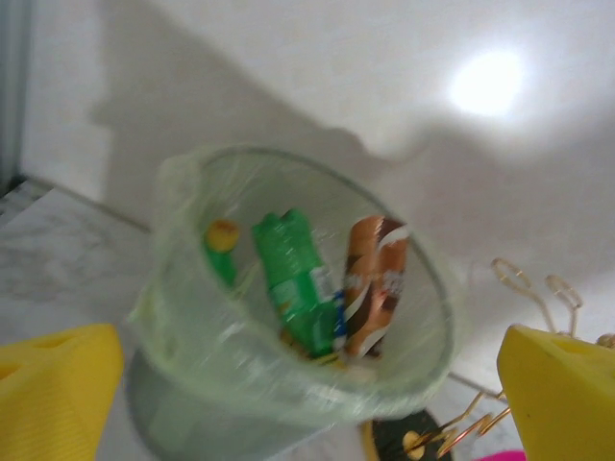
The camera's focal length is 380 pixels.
- In this image, is the spot at pixel 424,74 over 29 centimeters away from the camera?
Options: No | Yes
- Yes
- What distance is there between the spot at pixel 424,74 and the spot at pixel 132,78?
Options: 34.6 centimeters | 329.7 centimeters | 73.3 centimeters | 155.5 centimeters
- 34.6 centimeters
- What depth does the camera see the spot at pixel 487,257 at?
Options: 55.3 centimeters | 92.6 centimeters
- 55.3 centimeters
- what depth is the spot at pixel 295,212 at
Options: 37.8 centimeters | 17.2 centimeters
- 37.8 centimeters
- Camera distance of the spot at pixel 38,182?
Options: 36.9 centimeters | 56.7 centimeters
- 56.7 centimeters
- How far away from the viewer does the spot at pixel 132,78 sit?
Options: 45.7 centimeters | 106.1 centimeters | 69.6 centimeters
- 45.7 centimeters
